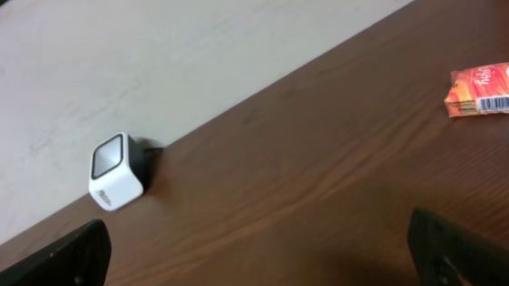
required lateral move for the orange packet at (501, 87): right
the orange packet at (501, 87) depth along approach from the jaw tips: 0.20 metres
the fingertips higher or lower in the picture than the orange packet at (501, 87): lower
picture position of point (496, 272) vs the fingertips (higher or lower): lower
